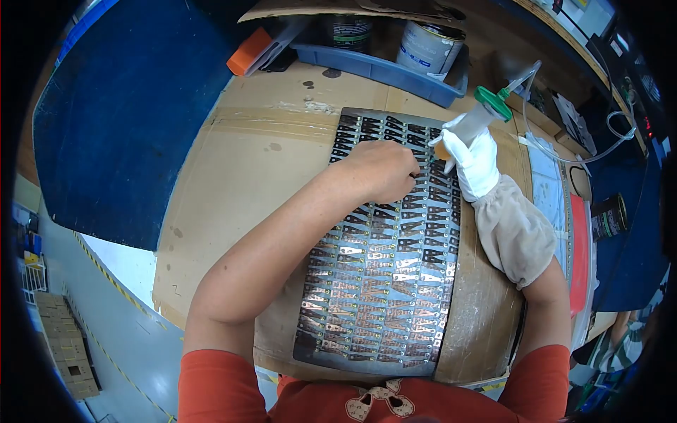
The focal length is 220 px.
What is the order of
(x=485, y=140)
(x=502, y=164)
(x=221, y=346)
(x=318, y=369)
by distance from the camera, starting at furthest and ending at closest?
(x=502, y=164)
(x=318, y=369)
(x=485, y=140)
(x=221, y=346)

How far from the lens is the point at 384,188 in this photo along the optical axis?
0.200 metres

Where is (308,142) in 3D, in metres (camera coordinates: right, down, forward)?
(-0.060, -0.105, 0.341)

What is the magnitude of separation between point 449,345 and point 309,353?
19.0cm

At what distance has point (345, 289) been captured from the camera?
263mm

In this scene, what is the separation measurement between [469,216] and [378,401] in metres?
0.284

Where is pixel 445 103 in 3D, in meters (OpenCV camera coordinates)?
(0.202, -0.209, 0.370)

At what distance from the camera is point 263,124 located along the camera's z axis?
35.5 centimetres

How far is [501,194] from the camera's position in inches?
8.61

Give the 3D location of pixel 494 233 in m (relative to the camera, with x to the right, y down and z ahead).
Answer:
(0.199, 0.035, 0.237)

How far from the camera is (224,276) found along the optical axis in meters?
0.160

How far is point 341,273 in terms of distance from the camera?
0.269 meters

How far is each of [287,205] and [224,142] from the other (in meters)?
0.257

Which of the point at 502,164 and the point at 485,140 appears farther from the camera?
the point at 502,164

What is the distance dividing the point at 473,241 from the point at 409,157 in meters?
0.155

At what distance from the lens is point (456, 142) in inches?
8.74

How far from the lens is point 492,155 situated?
218mm

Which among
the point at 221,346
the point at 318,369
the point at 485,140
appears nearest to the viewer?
the point at 221,346

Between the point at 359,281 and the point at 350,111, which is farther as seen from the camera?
the point at 350,111

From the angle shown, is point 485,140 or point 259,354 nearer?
point 485,140

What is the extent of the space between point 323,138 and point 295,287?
0.774ft

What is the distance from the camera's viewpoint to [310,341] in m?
0.243

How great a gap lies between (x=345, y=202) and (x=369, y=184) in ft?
0.091
